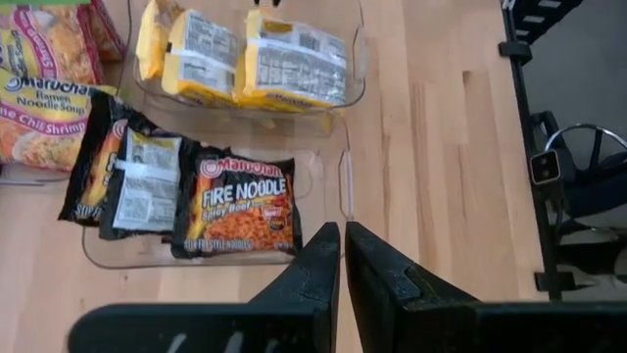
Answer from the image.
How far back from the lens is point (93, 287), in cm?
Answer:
36.7 cm.
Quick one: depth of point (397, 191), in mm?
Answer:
447 mm.
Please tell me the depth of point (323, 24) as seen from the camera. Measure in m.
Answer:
0.506 m.
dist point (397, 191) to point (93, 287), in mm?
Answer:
398 mm.
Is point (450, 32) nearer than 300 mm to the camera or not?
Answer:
No.
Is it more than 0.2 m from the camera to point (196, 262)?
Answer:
Yes.
